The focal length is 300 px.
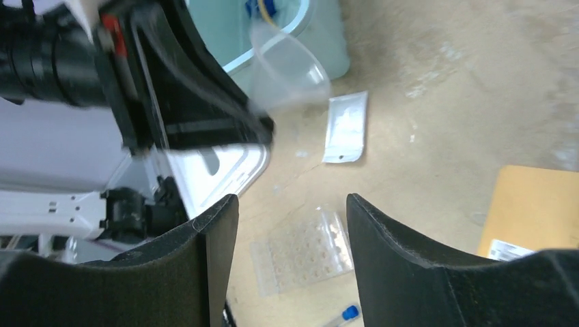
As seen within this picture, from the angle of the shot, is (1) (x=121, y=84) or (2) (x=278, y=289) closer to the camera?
(1) (x=121, y=84)

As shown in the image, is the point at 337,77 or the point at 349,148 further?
the point at 337,77

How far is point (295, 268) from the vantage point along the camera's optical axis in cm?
41.2

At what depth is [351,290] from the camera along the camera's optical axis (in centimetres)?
36.0

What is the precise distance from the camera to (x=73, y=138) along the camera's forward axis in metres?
0.68

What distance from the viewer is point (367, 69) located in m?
0.40

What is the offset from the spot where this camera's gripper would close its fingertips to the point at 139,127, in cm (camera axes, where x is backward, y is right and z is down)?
(-4.8, -10.3, -4.3)

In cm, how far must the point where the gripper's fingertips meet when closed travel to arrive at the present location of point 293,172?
29.8

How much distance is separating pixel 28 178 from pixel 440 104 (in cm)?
88.3

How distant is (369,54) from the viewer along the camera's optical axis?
1.338ft

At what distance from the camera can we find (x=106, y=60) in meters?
0.16

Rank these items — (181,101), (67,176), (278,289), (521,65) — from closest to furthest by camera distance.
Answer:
(181,101), (521,65), (278,289), (67,176)

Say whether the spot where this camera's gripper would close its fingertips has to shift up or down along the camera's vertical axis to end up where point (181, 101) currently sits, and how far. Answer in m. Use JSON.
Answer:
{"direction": "up", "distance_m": 0.061}

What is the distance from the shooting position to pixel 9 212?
0.38 metres

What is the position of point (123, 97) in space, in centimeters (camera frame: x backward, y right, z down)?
(-17.8, -10.4, -4.3)

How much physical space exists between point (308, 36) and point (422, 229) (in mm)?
245

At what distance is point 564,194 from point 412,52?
22.4 cm

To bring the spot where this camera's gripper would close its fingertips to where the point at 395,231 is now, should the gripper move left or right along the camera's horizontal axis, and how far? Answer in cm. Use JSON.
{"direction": "right", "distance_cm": 3.3}

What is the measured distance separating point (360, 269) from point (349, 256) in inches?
10.39

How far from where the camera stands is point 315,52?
35.3 cm

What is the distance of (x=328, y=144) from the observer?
0.41 m

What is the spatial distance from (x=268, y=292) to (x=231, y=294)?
0.08 meters

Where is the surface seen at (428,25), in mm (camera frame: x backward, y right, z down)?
(-365, 166, -178)

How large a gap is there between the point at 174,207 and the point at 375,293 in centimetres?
54.9

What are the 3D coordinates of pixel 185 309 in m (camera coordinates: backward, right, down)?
(-0.078, -0.029, 0.037)

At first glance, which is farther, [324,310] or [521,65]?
[324,310]

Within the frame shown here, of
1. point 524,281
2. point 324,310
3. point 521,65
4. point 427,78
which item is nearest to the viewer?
point 524,281
